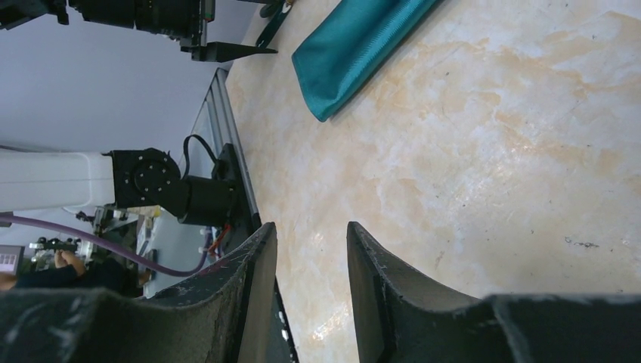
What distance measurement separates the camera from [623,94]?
0.440 feet

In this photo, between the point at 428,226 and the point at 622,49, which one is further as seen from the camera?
the point at 428,226

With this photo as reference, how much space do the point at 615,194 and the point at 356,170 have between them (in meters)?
0.160

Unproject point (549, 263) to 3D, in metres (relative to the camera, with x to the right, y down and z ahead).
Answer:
(0.103, 0.036, 0.146)

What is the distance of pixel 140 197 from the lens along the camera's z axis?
353mm

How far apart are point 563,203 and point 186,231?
1.911ft

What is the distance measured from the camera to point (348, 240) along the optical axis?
0.138m

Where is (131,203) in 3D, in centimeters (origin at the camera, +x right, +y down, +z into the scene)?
(-20.4, 2.2, 35.0)

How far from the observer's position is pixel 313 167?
31.1 centimetres

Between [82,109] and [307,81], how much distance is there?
0.519 meters

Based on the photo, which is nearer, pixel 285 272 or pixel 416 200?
pixel 416 200

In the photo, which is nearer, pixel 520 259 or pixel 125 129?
pixel 520 259

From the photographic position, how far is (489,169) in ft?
0.573

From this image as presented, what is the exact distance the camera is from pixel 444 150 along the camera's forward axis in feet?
0.652

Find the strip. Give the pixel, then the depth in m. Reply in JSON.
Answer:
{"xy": [351, 60], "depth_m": 0.264}

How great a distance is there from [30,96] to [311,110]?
21.87 inches

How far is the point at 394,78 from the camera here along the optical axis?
9.57 inches

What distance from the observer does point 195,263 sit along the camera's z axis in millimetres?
520
